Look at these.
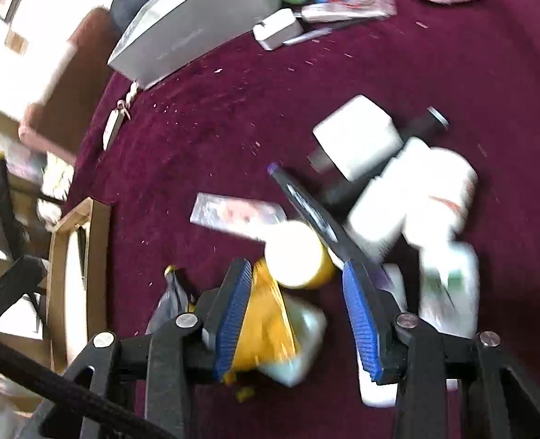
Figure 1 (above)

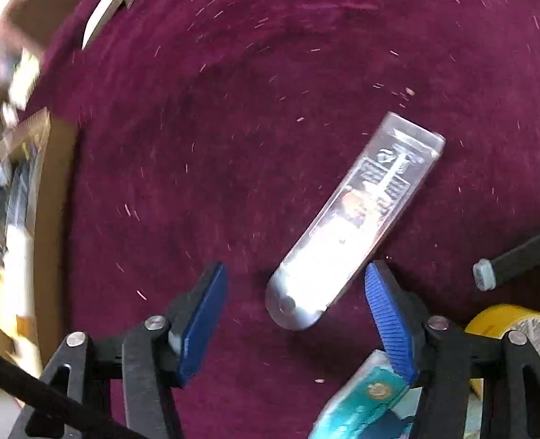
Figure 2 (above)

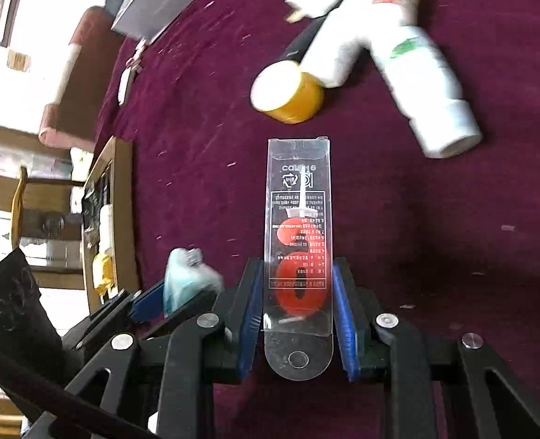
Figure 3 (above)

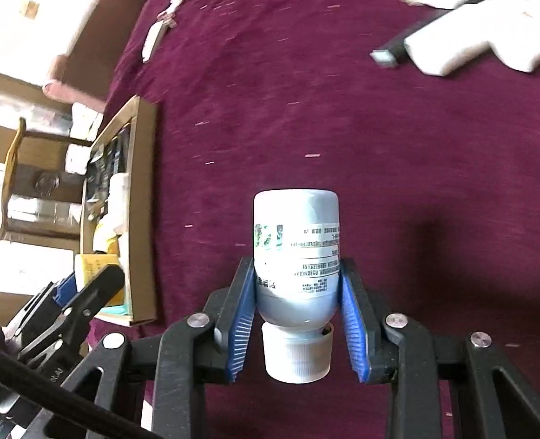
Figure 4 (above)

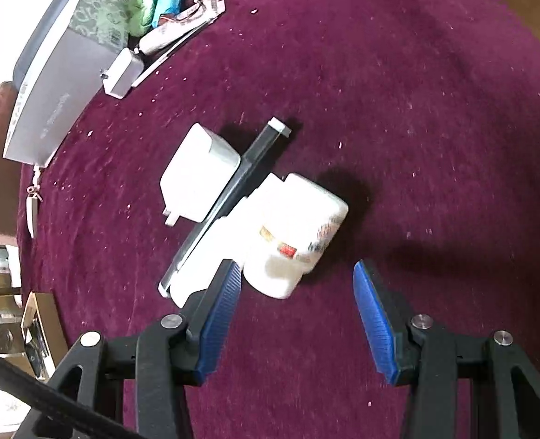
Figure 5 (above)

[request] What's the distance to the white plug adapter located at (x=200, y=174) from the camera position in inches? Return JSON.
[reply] {"result_in": 6.2}
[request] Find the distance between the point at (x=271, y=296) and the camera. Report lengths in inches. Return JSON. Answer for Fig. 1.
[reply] {"result_in": 7.3}
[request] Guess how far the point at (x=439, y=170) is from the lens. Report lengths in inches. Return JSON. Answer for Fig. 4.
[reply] {"result_in": 5.8}
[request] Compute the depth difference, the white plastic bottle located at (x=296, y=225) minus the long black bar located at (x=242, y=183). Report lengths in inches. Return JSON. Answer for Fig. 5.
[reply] {"result_in": -1.5}
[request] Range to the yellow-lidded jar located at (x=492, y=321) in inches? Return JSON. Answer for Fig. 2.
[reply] {"result_in": 3.2}
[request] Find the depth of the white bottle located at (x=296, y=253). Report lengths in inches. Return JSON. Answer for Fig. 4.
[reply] {"result_in": 3.8}
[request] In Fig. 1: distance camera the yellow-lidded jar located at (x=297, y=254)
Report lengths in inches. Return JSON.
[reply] {"result_in": 7.0}
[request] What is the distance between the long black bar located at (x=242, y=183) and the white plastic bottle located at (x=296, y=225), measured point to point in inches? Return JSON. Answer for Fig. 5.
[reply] {"result_in": 2.0}
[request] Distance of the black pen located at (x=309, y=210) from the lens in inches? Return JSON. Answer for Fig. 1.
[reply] {"result_in": 7.2}
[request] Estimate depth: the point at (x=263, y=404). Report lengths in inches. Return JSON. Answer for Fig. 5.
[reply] {"result_in": 6.4}
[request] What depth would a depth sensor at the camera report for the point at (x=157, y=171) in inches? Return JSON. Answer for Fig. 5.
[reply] {"result_in": 8.9}
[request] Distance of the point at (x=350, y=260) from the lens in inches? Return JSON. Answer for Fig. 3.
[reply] {"result_in": 6.9}
